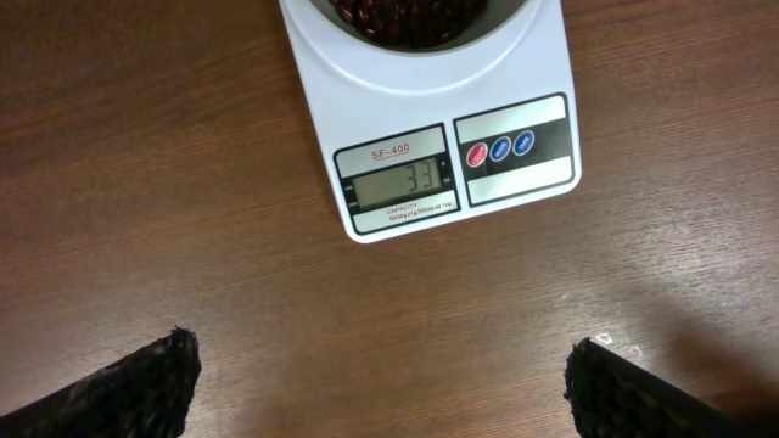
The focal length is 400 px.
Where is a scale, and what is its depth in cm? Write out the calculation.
Location: (447, 125)
Endpoints: (314, 124), (568, 60)
Apparent size = sqrt((568 - 314)**2 + (124 - 60)**2) = 262 px
Actual size ~ 15.2 cm
Depth = focal length * actual size / apparent size = 400 * 15.2 / 262 = 23.2 cm
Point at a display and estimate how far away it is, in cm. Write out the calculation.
Location: (409, 180)
Endpoints: (357, 193), (438, 173)
Apparent size = sqrt((438 - 357)**2 + (193 - 173)**2) = 83 px
Actual size ~ 5.1 cm
Depth = focal length * actual size / apparent size = 400 * 5.1 / 83 = 24.6 cm
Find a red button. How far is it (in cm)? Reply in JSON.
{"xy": [477, 153], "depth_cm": 23.9}
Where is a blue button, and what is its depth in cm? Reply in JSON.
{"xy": [526, 139], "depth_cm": 23.8}
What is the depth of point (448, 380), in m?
0.29
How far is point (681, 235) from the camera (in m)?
0.27
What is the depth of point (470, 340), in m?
0.28
